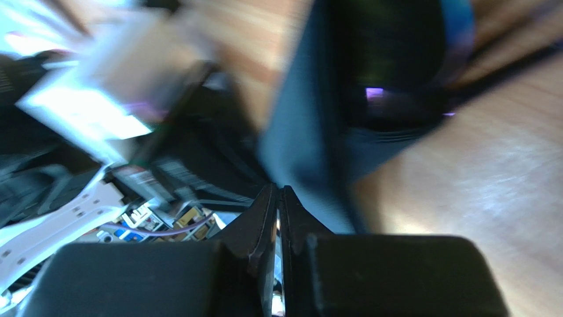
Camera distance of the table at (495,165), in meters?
0.081 m
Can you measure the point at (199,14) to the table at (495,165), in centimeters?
14.5 cm
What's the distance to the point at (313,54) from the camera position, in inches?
3.9 in
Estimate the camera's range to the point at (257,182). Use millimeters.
191 mm
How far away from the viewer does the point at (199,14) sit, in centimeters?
14.7 cm
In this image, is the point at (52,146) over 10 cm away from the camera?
yes
